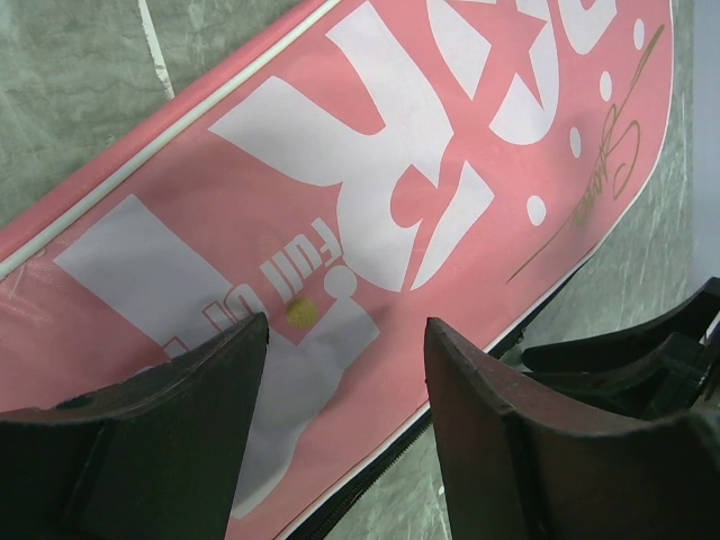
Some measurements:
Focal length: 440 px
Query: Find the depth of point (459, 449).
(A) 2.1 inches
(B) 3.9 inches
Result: (B)
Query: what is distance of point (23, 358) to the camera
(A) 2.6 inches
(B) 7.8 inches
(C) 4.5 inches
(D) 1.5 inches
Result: (C)
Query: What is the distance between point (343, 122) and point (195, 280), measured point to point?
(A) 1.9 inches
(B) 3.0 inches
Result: (B)
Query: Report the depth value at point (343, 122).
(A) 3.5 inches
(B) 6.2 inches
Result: (B)
